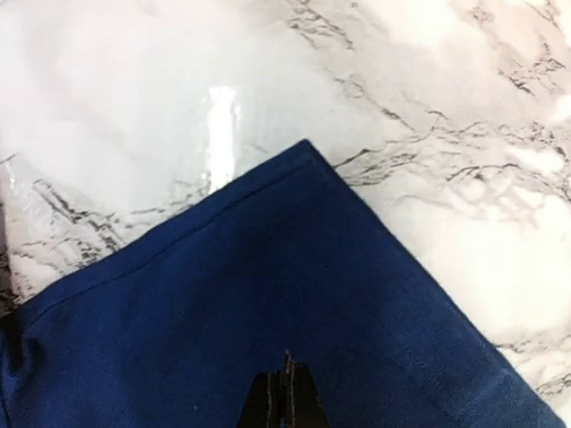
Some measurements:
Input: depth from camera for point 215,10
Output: 0.113m
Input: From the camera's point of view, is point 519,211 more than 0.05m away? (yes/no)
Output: Yes
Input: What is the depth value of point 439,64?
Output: 0.117m
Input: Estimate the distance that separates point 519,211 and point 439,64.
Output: 0.057m
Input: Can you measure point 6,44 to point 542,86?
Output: 0.200m
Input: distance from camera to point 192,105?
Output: 0.112m
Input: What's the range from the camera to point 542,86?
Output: 0.119m
